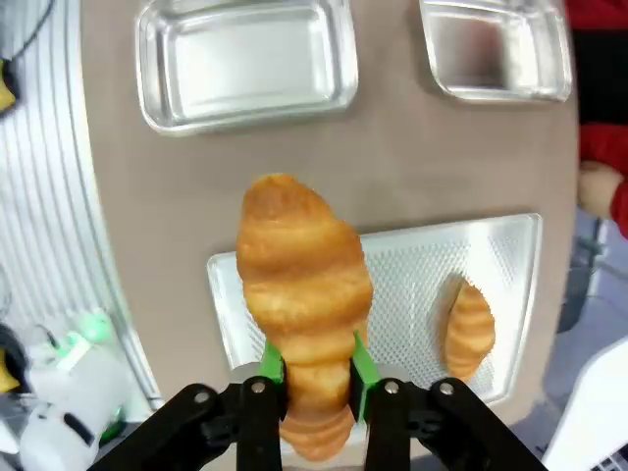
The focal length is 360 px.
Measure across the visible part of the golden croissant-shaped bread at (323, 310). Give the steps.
Physical span ≈ 3.9 cm
Edge pixels: (260, 326), (371, 298)
Span in the image = √((371 − 260)² + (326 − 298)²) = 114 px
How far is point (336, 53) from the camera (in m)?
0.297
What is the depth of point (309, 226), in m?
0.112
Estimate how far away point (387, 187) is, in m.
0.367
